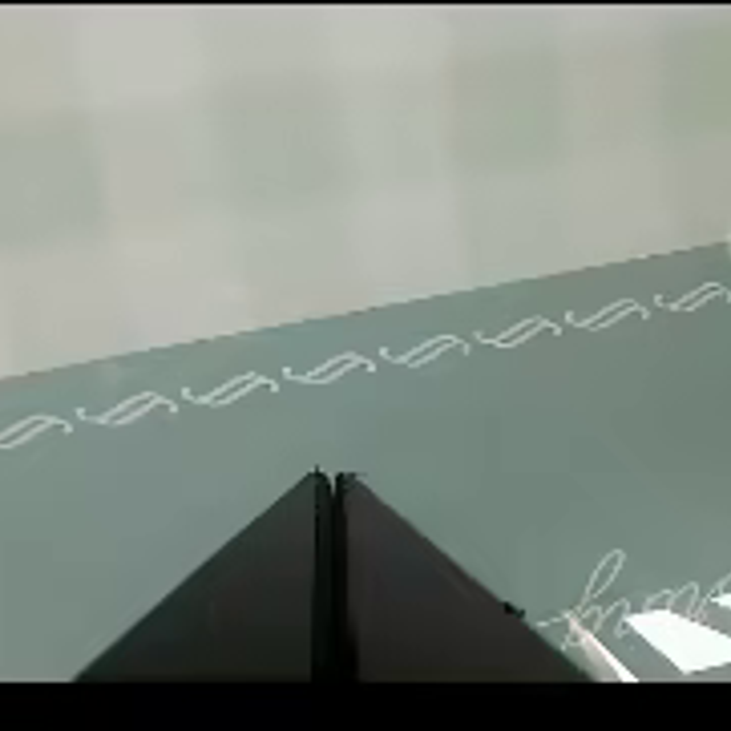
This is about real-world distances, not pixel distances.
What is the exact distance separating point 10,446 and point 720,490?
26.0 centimetres

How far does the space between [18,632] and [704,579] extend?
25.5 centimetres

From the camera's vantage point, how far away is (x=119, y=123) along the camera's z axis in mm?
302

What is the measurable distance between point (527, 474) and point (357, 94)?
0.484 feet

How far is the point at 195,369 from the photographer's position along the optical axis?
32.1 centimetres

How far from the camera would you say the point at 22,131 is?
0.296m

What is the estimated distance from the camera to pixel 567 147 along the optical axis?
0.338 m

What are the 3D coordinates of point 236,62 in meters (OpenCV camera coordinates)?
(-0.041, -0.096, 0.307)

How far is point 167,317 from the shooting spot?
316 mm

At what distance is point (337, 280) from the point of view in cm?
32.7

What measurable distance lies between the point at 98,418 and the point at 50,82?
0.350 feet

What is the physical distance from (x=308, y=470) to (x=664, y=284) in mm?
145

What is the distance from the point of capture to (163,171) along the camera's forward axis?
1.010 feet

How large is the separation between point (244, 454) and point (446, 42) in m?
0.154

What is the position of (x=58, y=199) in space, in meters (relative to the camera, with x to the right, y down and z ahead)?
(-0.096, -0.052, 0.302)

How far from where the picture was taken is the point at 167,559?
33.0cm

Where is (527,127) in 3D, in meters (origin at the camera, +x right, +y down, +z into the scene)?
(0.055, -0.082, 0.334)

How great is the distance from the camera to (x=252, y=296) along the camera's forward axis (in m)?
0.321
